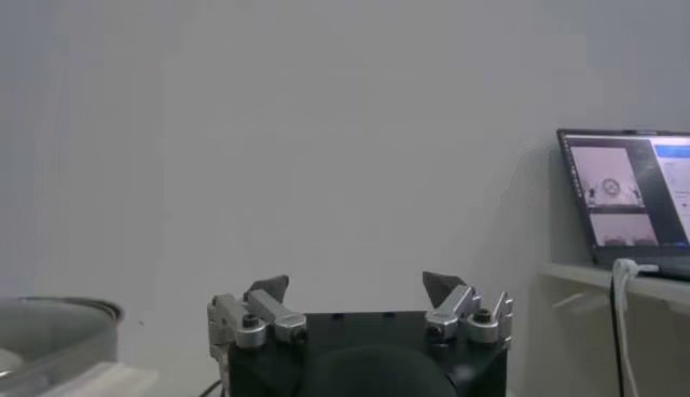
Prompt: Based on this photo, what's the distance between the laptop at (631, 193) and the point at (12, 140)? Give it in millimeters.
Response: approx. 1036 millimeters

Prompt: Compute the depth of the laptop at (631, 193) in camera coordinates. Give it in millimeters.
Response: approx. 602 millimeters

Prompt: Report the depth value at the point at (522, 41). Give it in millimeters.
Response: approx. 635 millimeters

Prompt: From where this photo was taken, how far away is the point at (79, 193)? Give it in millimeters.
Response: approx. 580 millimeters

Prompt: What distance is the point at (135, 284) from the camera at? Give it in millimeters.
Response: approx. 588 millimeters

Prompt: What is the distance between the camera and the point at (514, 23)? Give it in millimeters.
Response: approx. 633 millimeters

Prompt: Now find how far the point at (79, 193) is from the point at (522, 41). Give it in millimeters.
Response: approx. 809 millimeters

